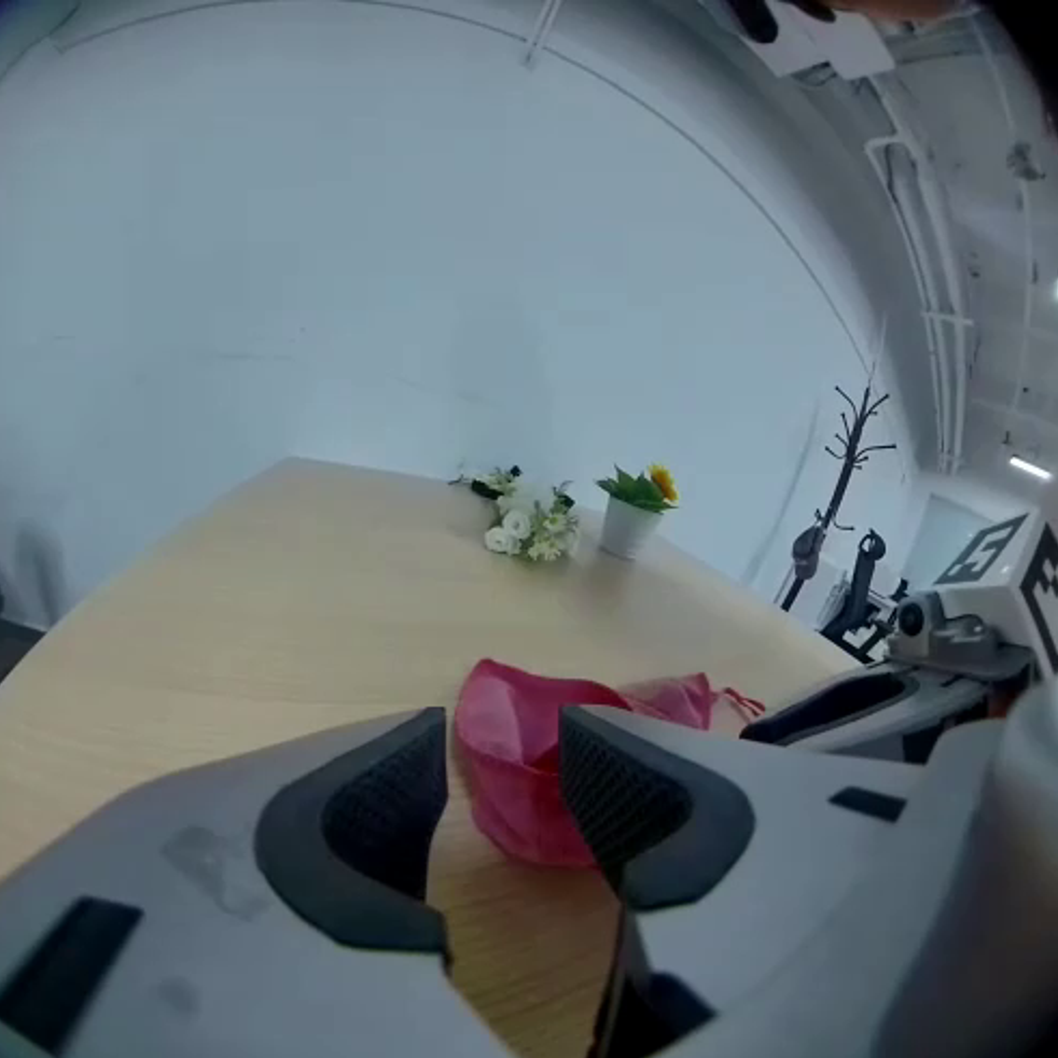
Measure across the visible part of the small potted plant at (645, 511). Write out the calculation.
True span ≈ 10.9 cm
Edge pixels: (606, 514), (668, 510)
Apparent span = sqrt((668 - 606)^2 + (514 - 510)^2) = 62 px
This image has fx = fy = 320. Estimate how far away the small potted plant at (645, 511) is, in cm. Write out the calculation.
Depth = focal length * true span / apparent span = 320 * 10.9 / 62 = 56.3 cm
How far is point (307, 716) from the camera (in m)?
0.146
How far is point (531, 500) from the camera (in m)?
0.426
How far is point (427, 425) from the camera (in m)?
0.733
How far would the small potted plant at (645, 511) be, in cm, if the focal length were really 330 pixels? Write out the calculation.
Depth = focal length * true span / apparent span = 330 * 10.9 / 62 = 58.0 cm
